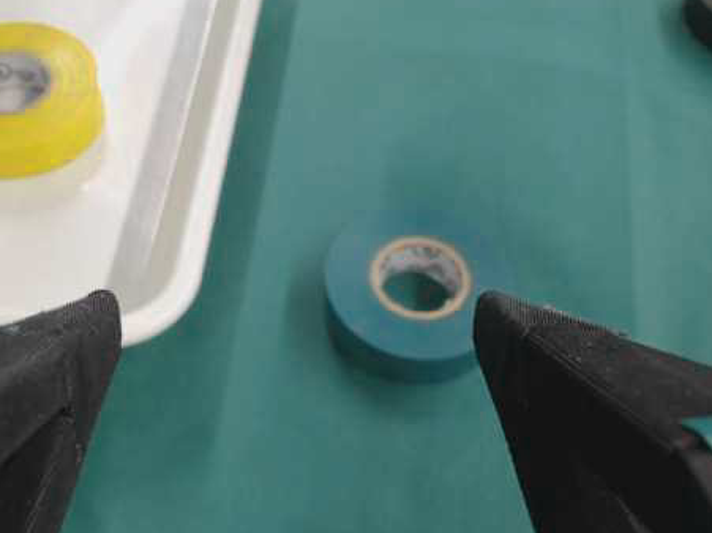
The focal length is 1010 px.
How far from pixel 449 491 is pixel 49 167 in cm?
20.9

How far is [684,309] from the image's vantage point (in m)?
0.404

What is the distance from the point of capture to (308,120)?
448 millimetres

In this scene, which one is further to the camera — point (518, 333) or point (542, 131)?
point (542, 131)

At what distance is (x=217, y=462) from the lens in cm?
34.8

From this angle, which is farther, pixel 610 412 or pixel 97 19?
pixel 97 19

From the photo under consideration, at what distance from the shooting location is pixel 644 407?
0.358 feet

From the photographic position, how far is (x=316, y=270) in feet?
1.313

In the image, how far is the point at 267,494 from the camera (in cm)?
34.3

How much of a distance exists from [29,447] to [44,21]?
1.234 feet

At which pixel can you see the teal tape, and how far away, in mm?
(412, 294), 394 mm

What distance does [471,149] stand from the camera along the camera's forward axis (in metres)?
0.446

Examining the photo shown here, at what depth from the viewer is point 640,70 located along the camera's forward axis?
0.484 metres

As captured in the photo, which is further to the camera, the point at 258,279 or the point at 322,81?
the point at 322,81

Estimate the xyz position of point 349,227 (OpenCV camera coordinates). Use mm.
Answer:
(-2, -15, 393)

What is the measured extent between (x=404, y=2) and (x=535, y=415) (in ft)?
1.276

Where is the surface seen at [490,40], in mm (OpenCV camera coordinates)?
(64, -109, 489)

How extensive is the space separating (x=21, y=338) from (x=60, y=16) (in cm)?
37.9
